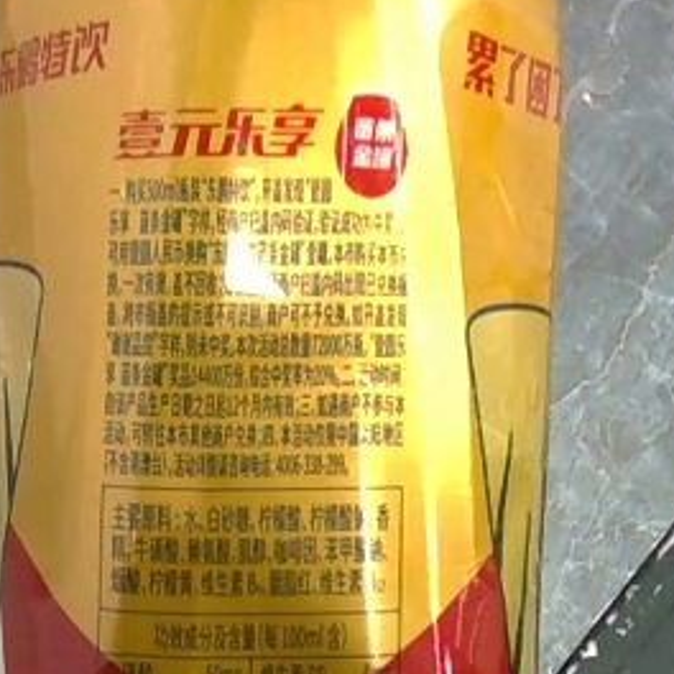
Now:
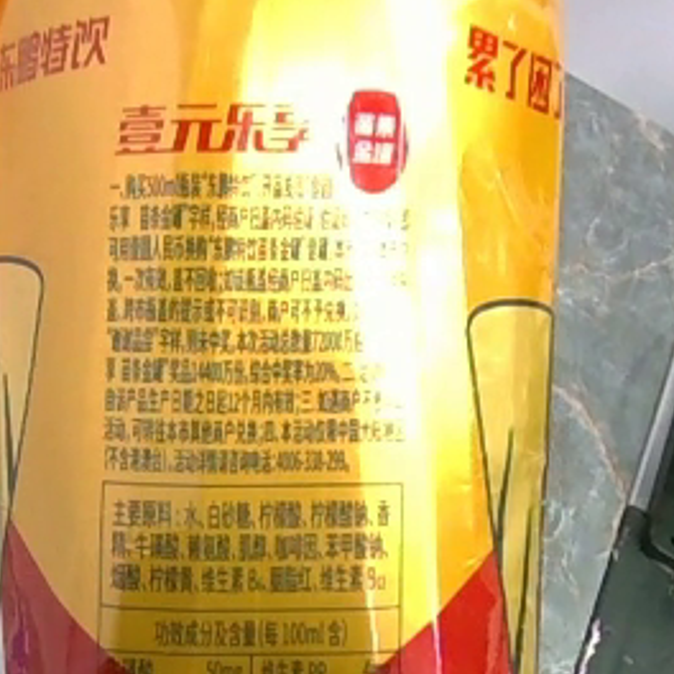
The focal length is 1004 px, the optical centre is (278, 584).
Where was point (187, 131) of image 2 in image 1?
moved
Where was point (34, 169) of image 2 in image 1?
moved
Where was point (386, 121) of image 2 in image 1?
moved
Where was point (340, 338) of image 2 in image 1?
moved
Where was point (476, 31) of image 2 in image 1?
moved
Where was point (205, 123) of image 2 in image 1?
moved
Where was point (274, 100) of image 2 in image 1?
moved
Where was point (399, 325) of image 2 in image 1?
moved
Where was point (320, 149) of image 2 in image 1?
moved
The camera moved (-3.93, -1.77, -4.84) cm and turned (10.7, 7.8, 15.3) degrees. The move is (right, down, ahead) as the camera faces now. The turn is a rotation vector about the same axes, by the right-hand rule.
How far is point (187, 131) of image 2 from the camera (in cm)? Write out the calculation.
In image 1: it moved, so can't triangulate
Estimated depth ≈ 9.1 cm
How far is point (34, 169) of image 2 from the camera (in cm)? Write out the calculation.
In image 1: it moved, so can't triangulate
Estimated depth ≈ 9.8 cm
